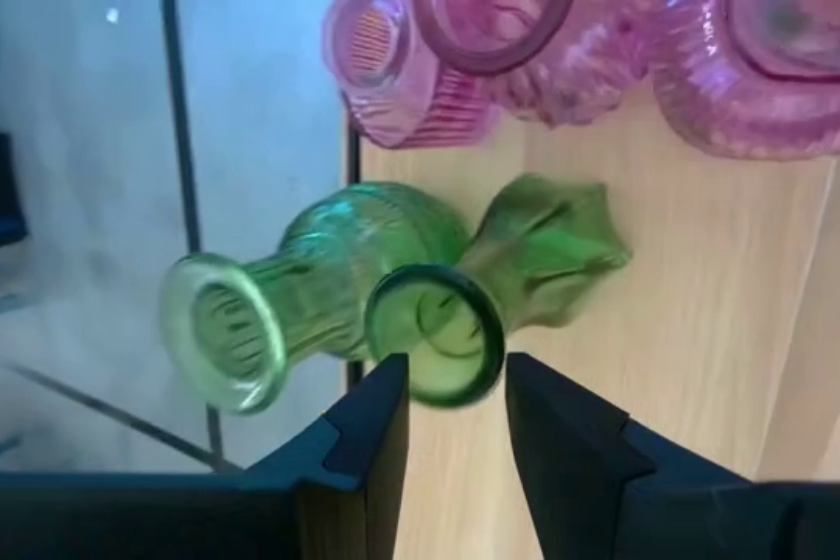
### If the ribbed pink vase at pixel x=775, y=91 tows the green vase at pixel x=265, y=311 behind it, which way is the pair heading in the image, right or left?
right

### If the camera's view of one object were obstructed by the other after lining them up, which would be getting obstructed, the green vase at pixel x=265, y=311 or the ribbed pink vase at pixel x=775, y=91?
the green vase

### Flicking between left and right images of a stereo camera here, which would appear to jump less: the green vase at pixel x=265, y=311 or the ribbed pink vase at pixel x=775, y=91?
the green vase

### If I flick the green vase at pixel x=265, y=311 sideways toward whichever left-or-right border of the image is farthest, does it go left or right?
right

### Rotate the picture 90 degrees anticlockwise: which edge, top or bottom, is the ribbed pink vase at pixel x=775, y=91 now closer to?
top

